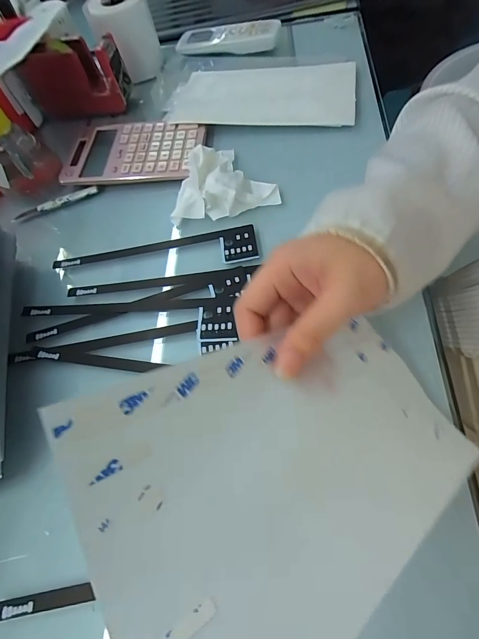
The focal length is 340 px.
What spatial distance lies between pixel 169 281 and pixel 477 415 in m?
0.309

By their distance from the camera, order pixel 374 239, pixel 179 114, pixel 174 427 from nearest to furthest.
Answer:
pixel 174 427 < pixel 374 239 < pixel 179 114

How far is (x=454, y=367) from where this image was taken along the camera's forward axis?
1.068 feet

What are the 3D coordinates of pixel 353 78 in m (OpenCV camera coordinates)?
(0.148, -0.314, 0.444)

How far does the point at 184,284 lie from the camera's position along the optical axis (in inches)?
13.36

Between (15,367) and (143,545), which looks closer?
(143,545)

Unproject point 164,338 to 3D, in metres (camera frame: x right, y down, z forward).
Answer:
(-0.069, 0.017, 0.315)

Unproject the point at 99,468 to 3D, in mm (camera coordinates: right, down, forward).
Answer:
(-55, 58, 134)

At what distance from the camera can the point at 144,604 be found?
122 mm

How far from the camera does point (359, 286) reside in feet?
0.643

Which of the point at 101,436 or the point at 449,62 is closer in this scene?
the point at 101,436

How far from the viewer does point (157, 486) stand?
14.4 cm

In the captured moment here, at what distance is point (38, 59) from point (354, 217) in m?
0.509

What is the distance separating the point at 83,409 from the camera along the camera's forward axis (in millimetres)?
136

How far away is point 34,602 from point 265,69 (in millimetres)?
631

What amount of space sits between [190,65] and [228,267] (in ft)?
1.297

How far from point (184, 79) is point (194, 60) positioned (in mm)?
41

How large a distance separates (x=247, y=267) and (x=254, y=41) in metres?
0.390

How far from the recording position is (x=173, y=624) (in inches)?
4.75

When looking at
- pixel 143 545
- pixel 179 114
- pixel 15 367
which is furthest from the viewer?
pixel 179 114

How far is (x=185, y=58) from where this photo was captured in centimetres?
53.5

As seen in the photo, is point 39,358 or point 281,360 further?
point 39,358

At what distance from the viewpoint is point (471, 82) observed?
0.907 feet
